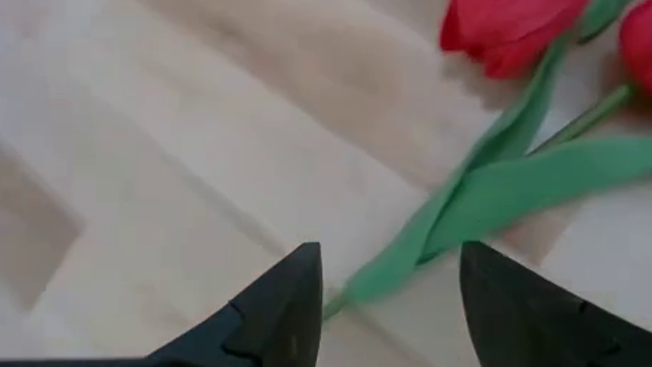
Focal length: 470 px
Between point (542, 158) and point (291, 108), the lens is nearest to point (542, 158).
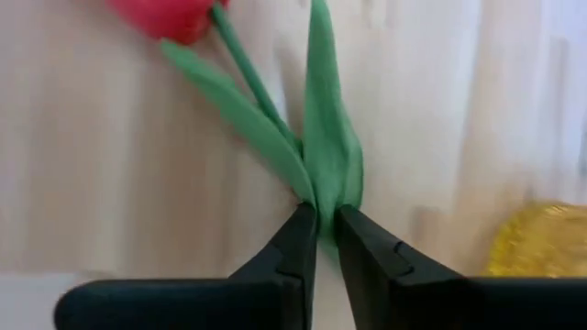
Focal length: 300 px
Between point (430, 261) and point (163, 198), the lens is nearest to point (430, 261).
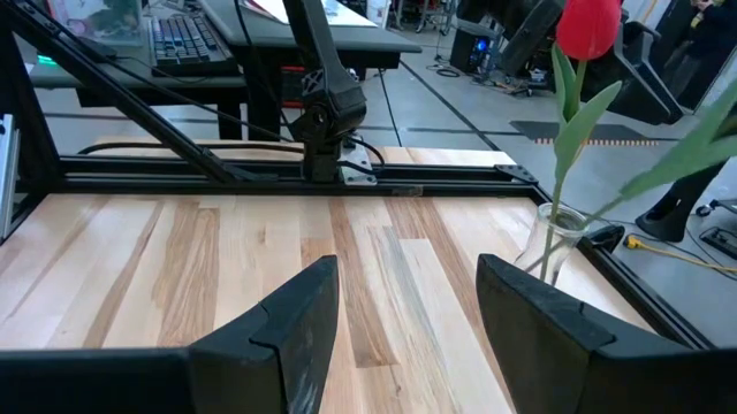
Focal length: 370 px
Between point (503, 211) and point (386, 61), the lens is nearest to point (503, 211).
